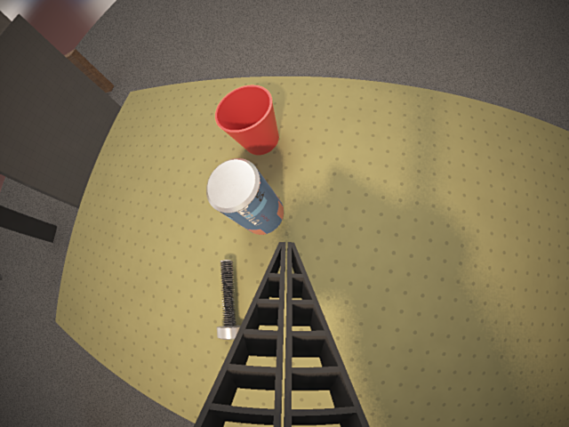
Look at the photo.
### Is the point at (429, 25) located more distant from the camera compared to the can seen at (244, 197)?
Yes

### Tell me how far into the scene the bolt seen at (228, 302) sits, measured from the camera.
13.6 inches

### whats closer to the camera the point at (432, 65) or the cup seen at (246, 114)
The cup seen at (246, 114)

